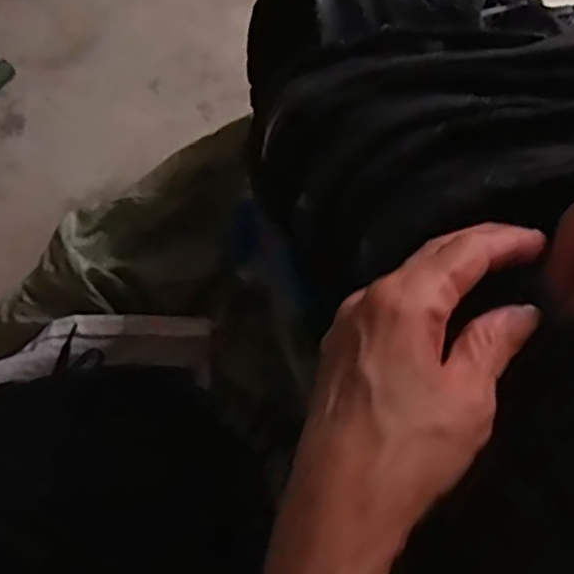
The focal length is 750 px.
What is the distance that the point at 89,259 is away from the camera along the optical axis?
757mm

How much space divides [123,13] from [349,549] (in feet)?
3.012

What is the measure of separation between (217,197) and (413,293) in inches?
21.37

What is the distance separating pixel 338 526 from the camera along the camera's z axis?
22.4cm

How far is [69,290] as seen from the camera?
0.722 m

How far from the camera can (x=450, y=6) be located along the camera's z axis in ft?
1.683

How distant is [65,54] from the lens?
992 mm

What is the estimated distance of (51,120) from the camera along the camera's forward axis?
3.127 ft

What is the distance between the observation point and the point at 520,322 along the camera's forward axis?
284 mm

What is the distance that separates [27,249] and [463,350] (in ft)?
2.375

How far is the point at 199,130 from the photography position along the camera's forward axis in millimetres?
907

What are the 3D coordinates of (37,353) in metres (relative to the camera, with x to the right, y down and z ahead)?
(-0.228, 0.062, 0.729)

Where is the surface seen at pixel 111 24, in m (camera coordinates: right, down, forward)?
(-0.221, -0.338, 0.996)

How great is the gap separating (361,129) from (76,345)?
433 millimetres

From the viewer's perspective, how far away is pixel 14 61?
100.1 cm

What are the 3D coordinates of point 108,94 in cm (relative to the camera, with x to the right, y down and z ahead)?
(-21.5, -23.7, 95.6)
